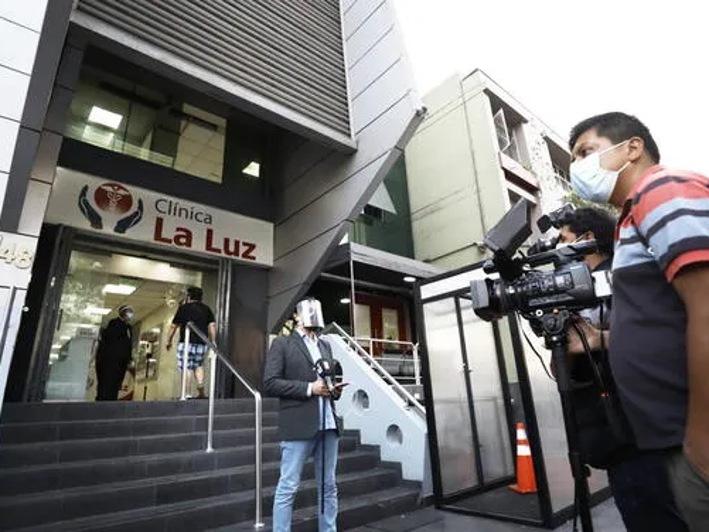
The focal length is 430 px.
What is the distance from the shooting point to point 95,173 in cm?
681

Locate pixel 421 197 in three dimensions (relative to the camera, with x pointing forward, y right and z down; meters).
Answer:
(14.09, 2.18, -2.25)

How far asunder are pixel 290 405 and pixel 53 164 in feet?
14.3

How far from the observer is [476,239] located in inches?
491

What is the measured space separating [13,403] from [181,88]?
5886 millimetres

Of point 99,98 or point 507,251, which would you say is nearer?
point 507,251

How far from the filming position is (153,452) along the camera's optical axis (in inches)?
173

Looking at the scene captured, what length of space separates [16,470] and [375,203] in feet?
28.9

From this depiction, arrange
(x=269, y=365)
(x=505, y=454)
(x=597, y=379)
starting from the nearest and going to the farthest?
(x=597, y=379) < (x=269, y=365) < (x=505, y=454)

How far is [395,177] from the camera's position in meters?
14.2

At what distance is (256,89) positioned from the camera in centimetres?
562

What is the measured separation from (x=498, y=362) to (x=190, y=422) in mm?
3971

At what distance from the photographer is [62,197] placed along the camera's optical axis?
20.8 ft

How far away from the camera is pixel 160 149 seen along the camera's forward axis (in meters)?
7.98

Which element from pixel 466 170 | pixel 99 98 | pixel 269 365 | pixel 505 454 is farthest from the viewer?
pixel 466 170

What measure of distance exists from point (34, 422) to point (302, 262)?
429cm

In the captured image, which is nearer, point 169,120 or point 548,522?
point 548,522

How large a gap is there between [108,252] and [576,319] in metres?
7.18

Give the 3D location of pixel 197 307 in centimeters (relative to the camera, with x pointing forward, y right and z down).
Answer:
(648, -236, 63)

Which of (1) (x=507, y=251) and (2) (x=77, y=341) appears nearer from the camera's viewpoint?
(1) (x=507, y=251)

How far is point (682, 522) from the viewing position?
132 centimetres

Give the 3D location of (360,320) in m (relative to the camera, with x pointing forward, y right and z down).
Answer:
(11.20, 0.15, 1.42)

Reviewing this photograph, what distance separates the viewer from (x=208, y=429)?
4565 millimetres
